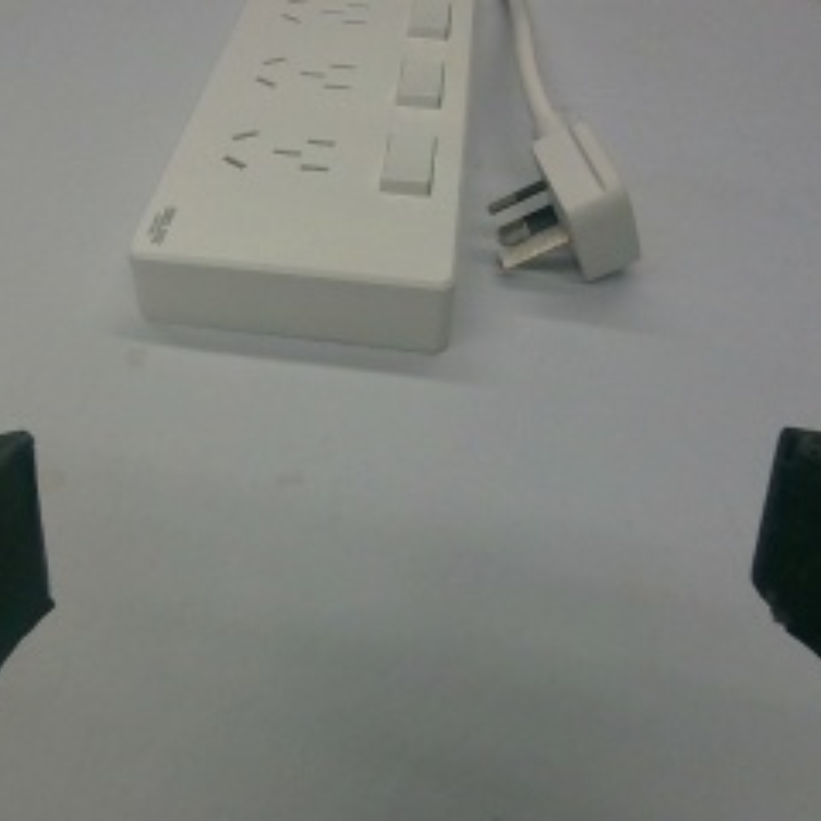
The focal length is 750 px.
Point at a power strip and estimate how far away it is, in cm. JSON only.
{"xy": [295, 241], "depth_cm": 19.5}
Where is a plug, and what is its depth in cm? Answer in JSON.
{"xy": [583, 220], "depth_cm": 19.7}
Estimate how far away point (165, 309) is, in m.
0.205
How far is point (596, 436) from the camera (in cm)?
18.7
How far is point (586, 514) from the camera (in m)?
0.174
